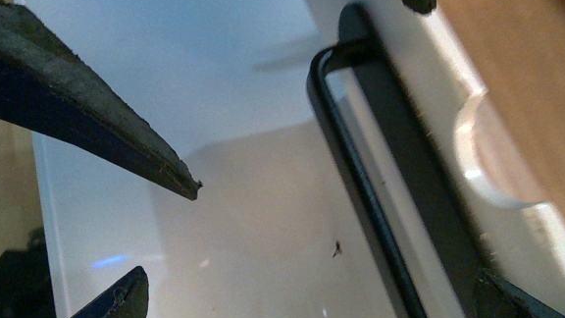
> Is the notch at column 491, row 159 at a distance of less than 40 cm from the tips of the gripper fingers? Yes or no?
yes
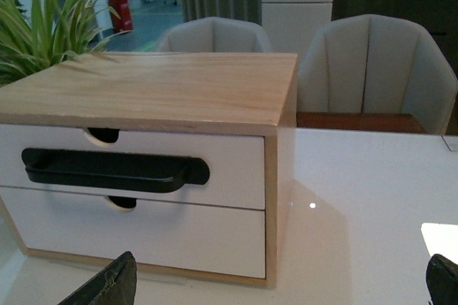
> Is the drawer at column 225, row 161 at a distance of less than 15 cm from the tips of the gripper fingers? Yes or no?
no
